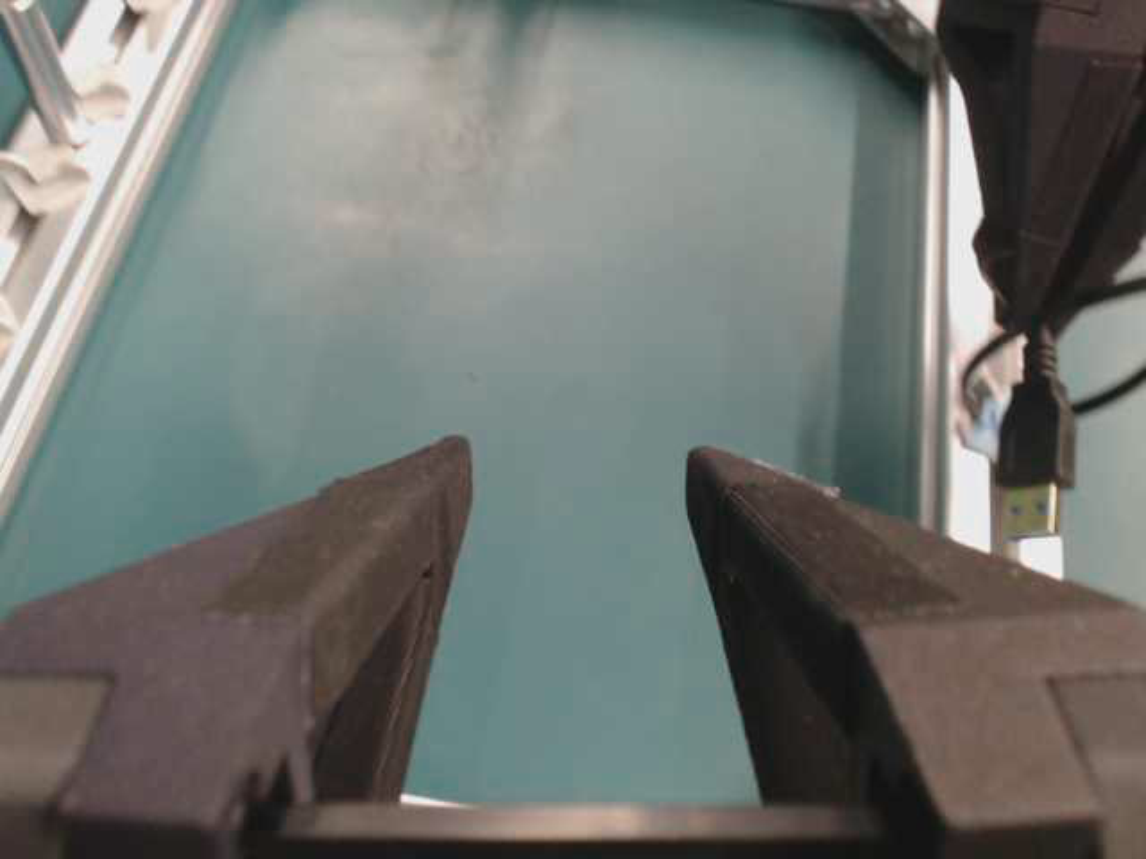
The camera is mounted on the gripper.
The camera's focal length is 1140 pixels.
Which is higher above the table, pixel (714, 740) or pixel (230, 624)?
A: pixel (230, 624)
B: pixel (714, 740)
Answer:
A: pixel (230, 624)
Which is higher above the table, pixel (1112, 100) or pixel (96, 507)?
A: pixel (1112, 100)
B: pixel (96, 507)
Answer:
A: pixel (1112, 100)
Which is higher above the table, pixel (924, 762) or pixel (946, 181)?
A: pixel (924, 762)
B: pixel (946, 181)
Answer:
A: pixel (924, 762)
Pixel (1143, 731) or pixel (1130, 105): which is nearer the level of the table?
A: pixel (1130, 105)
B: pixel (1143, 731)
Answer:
A: pixel (1130, 105)
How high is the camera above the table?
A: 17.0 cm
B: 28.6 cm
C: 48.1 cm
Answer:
B: 28.6 cm
